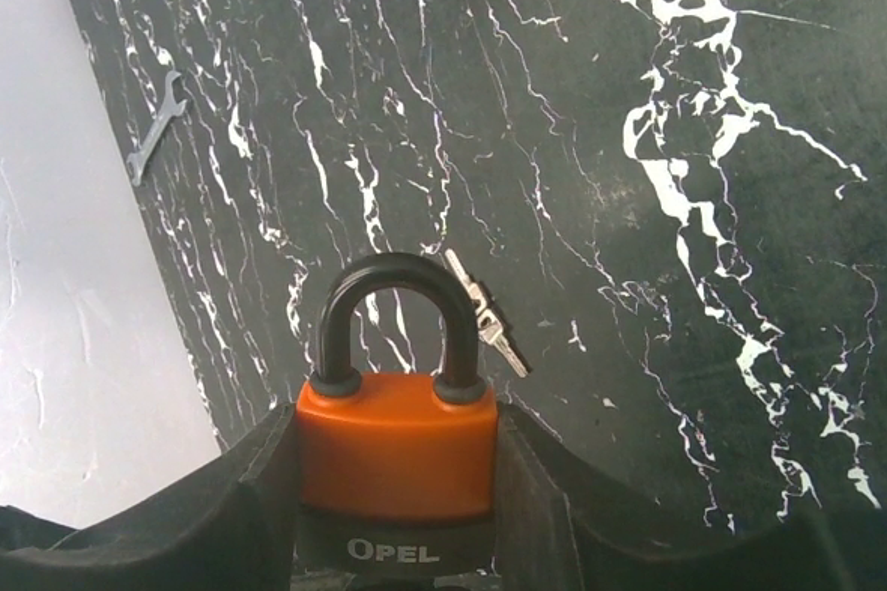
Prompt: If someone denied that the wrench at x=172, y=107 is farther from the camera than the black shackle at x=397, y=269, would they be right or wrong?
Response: wrong

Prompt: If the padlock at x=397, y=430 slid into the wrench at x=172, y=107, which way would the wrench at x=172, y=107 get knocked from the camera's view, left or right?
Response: left

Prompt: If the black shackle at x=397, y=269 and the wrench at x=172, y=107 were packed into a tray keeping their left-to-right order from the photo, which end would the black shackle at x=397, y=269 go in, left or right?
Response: right

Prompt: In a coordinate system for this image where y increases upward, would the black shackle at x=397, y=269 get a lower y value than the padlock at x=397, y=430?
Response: no

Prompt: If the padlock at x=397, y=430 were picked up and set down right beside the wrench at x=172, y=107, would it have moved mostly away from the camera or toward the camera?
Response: away from the camera

